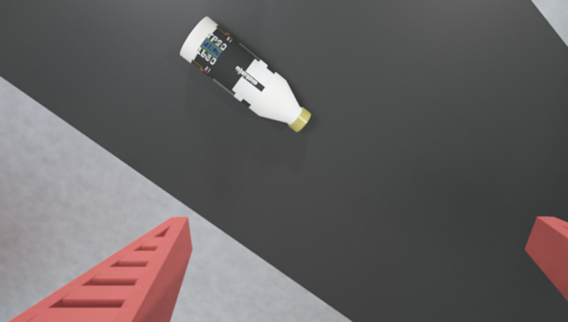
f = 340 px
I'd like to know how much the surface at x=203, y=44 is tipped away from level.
~11°
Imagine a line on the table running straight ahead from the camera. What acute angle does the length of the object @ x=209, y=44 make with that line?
~53°
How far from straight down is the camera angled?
~23°
